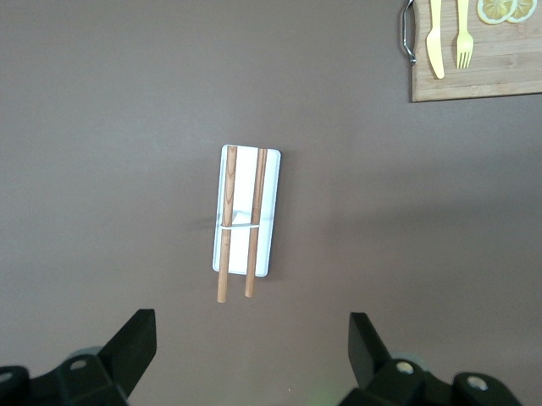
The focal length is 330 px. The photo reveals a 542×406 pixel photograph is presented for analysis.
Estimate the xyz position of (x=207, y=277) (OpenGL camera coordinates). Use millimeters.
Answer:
(-129, -138, -635)

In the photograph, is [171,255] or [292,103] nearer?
[292,103]

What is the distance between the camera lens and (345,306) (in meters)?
0.637

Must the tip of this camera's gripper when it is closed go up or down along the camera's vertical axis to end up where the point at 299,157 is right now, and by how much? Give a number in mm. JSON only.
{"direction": "up", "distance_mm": 151}

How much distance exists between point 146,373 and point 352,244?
1.634 ft

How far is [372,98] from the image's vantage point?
573 millimetres

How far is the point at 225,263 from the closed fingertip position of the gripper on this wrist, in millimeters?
340

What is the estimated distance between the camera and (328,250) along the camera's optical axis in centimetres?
62.0

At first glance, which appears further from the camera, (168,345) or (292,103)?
(168,345)

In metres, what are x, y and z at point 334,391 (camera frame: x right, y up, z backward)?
(0.126, -0.379, -0.668)

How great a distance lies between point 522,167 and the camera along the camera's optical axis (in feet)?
1.918

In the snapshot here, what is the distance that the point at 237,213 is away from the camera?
0.545 meters

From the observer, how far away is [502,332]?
2.085 ft

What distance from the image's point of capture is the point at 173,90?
0.580m

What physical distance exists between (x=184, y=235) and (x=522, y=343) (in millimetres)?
690

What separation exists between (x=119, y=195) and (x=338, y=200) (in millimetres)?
407

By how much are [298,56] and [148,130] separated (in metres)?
0.297

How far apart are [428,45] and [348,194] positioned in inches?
11.14

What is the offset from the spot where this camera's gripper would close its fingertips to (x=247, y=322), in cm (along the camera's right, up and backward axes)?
(-4.1, -16.8, -48.4)

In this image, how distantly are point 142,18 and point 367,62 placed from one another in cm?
39.7

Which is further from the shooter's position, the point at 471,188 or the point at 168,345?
the point at 168,345

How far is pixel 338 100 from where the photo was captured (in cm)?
57.5

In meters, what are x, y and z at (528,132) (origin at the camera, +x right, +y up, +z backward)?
(0.449, 0.131, -0.574)

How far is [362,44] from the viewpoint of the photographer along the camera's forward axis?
1.835 ft

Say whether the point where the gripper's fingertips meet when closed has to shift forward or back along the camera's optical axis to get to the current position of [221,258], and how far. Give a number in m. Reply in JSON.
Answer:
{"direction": "forward", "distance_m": 0.332}
